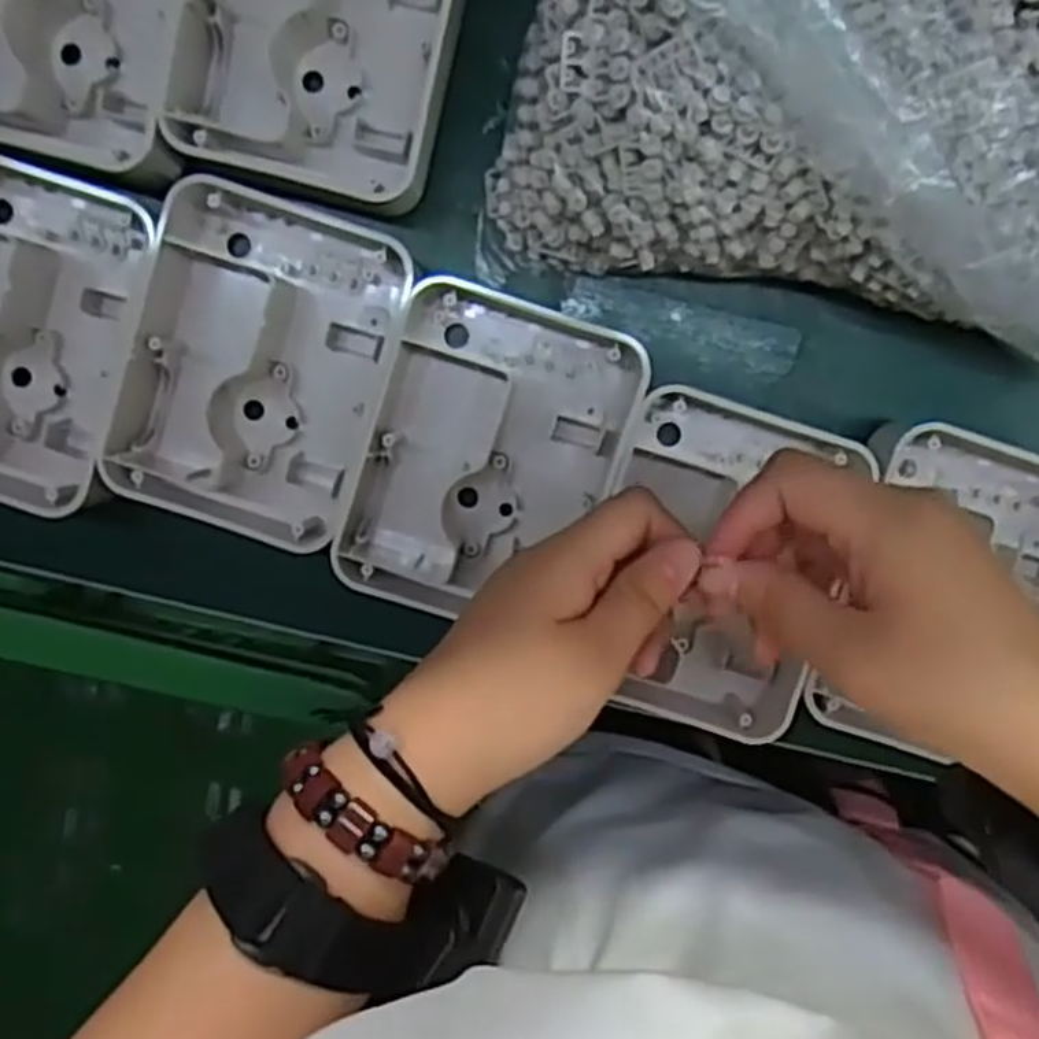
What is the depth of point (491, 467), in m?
0.387
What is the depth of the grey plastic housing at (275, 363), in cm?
40.0
